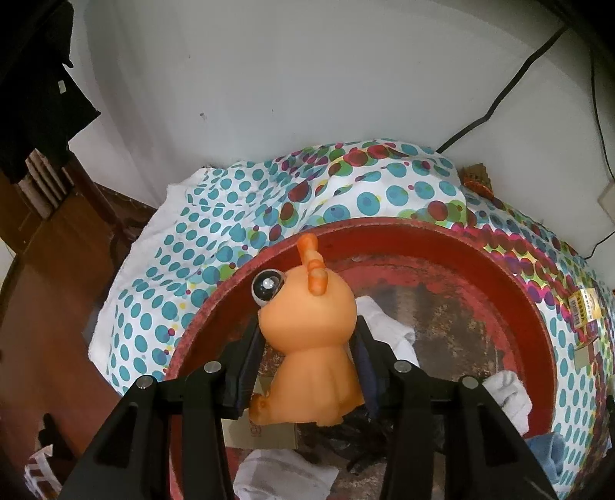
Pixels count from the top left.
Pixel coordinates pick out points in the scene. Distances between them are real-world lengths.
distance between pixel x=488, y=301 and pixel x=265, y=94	42.0 centimeters
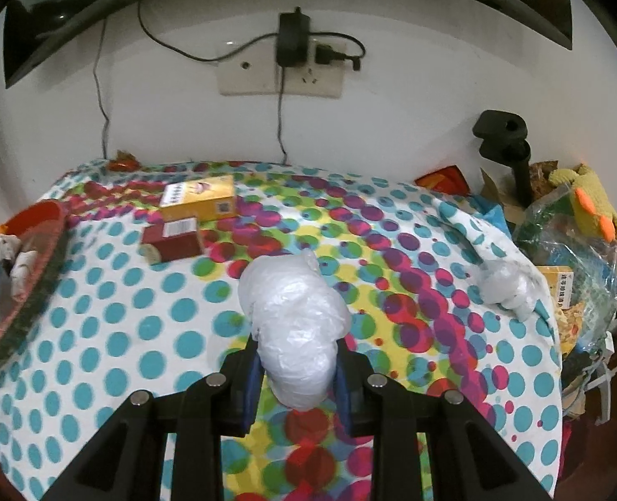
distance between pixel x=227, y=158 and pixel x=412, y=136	28.9 centimeters
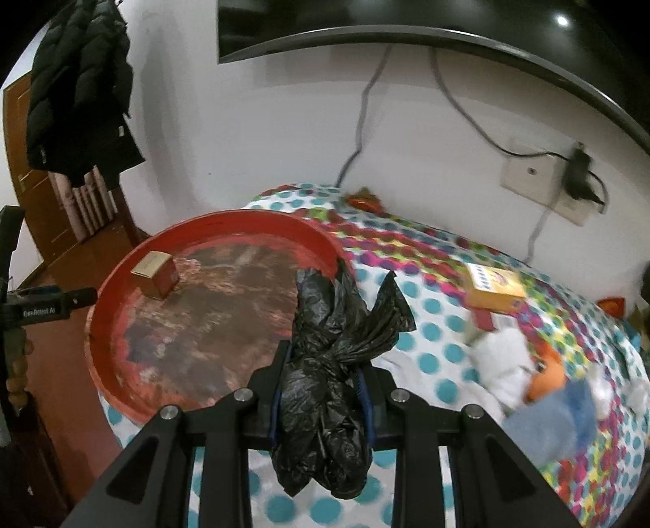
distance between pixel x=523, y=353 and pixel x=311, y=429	20.9 centimeters
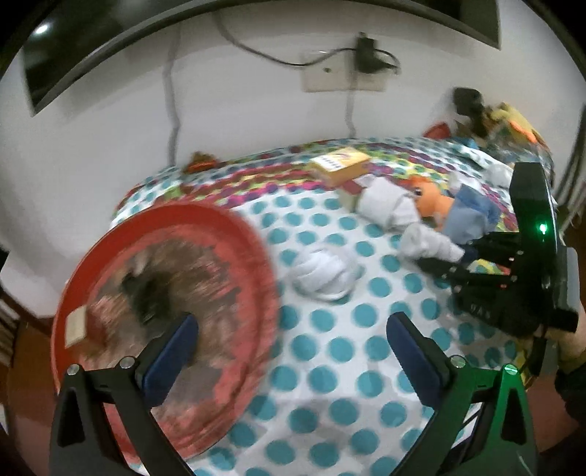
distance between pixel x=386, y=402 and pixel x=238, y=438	12.7 centimeters
